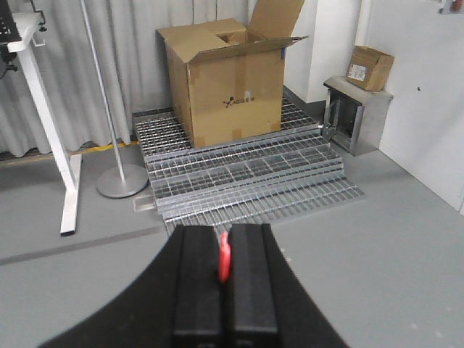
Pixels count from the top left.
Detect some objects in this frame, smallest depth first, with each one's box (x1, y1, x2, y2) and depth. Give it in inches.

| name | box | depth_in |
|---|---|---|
| white table | [7, 12, 82, 236] | 53.9 |
| large cardboard box | [158, 0, 304, 147] | 63.3 |
| metal grate | [157, 163, 344, 218] | 64.9 |
| metal grate | [165, 178, 363, 233] | 67.5 |
| metal grate | [152, 148, 341, 206] | 69.4 |
| metal grate | [147, 131, 328, 183] | 69.6 |
| metal pole stand | [80, 0, 149, 198] | 73.1 |
| small cardboard box | [347, 46, 394, 91] | 73.6 |
| metal grate | [134, 98, 318, 162] | 75.1 |
| grey curtain | [0, 0, 254, 157] | 80.8 |

